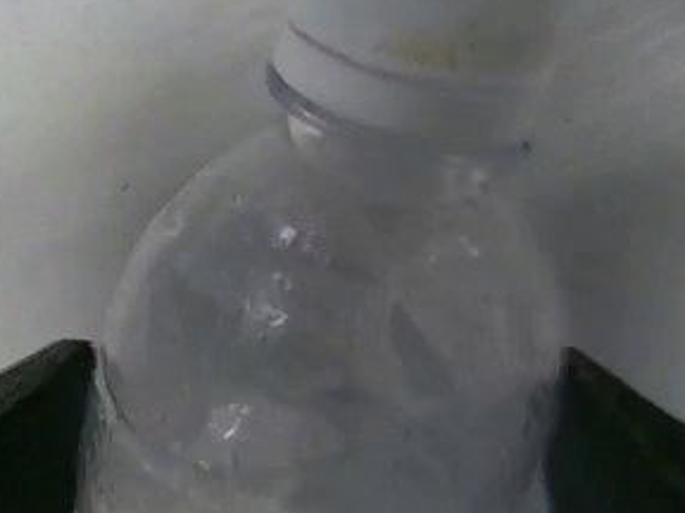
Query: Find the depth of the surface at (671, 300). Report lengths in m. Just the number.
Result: 0.158
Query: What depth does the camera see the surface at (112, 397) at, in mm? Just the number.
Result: 154
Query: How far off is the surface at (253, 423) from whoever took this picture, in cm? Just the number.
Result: 14.6
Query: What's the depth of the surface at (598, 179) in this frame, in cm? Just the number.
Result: 14.8
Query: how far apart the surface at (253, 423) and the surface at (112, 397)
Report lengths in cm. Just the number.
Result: 2.5
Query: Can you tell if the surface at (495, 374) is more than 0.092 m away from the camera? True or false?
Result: True
